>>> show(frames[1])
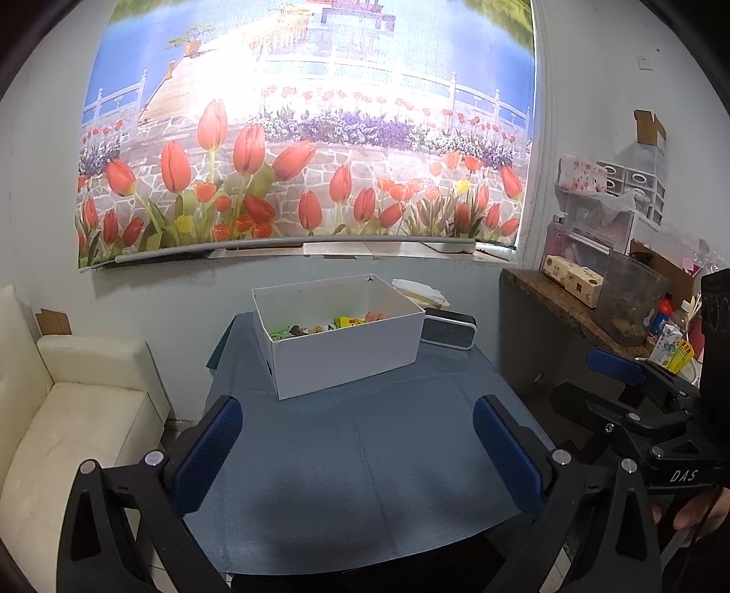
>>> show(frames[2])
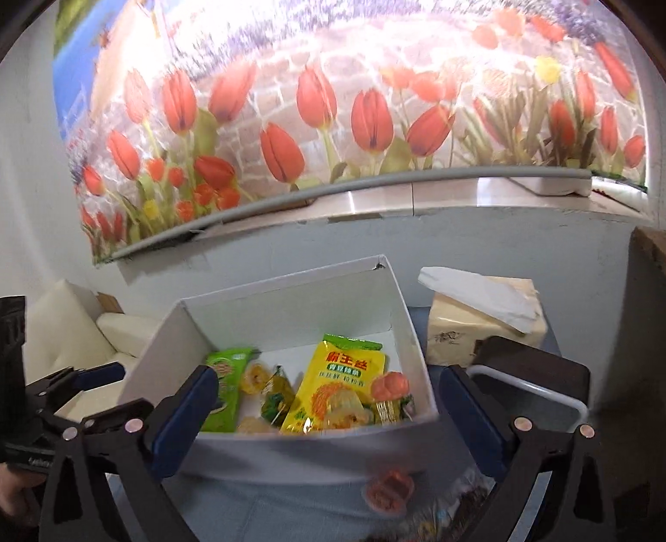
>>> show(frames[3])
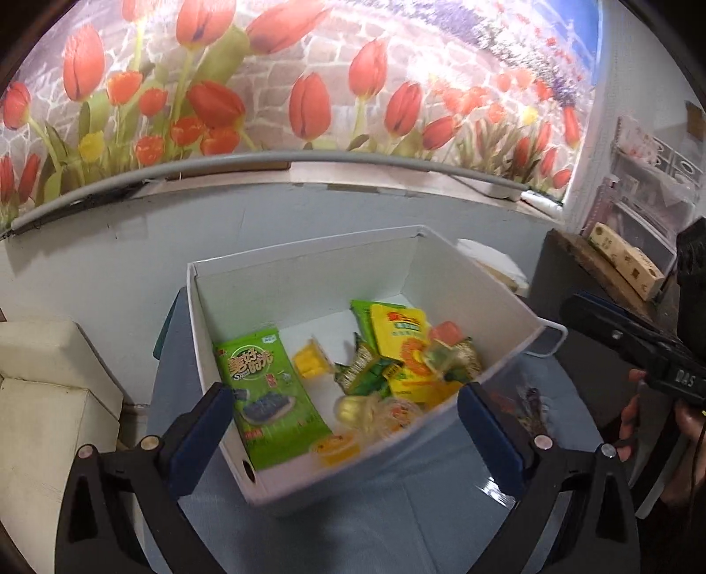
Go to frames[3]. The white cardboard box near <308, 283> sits 30.3 centimetres from the camera.
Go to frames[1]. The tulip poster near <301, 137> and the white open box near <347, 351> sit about 51.9 centimetres from each other.
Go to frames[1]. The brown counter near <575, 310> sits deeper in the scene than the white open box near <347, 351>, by 14.6 centimetres.
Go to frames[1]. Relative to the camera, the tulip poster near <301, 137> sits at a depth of 57.0 centimetres.
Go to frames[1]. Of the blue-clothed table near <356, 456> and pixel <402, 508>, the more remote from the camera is the blue-clothed table near <356, 456>.
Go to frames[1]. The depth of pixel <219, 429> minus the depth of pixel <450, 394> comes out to -40.1 centimetres.
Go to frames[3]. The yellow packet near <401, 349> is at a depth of 28.8 centimetres.
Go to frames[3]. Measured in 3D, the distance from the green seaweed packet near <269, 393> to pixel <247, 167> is 37.1 centimetres.
